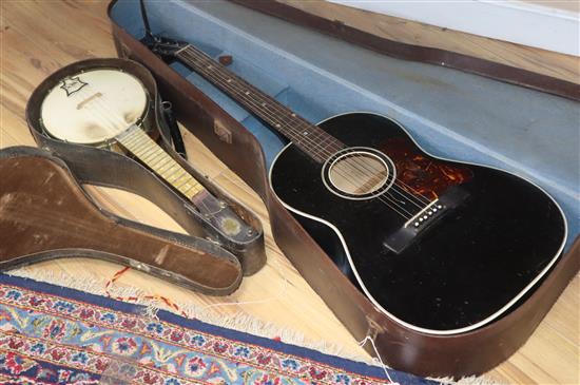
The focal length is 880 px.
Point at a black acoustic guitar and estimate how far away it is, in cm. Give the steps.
Location: (402, 210)
Opposite edges: (149, 42), (532, 289)
Size in pixels = √((532 - 149)² + (289 - 42)²) = 456 px
Real size ≈ 80.8 cm
Depth = focal length × real size / size in pixels = 880 × 80.8 / 456 = 155.9 cm
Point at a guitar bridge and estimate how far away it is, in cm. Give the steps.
Location: (425, 219)
Opposite edges: (387, 248), (463, 189)
Size in pixels = √((463 - 387)² + (248 - 189)²) = 96 px
Real size ≈ 17.0 cm
Depth = focal length × real size / size in pixels = 880 × 17.0 / 96 = 155.8 cm
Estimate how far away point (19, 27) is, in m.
2.24
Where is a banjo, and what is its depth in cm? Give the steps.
Location: (124, 132)
Opposite edges: (59, 81), (253, 235)
Size in pixels = √((253 - 59)² + (235 - 81)²) = 248 px
Real size ≈ 50.9 cm
Depth = focal length × real size / size in pixels = 880 × 50.9 / 248 = 180.6 cm
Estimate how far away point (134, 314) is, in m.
1.65
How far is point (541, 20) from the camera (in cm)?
202.3
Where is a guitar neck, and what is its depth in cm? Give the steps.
Location: (263, 107)
Opposite edges: (180, 50), (332, 153)
Size in pixels = √((332 - 180)² + (153 - 50)²) = 184 px
Real size ≈ 37.0 cm
Depth = focal length × real size / size in pixels = 880 × 37.0 / 184 = 177.0 cm
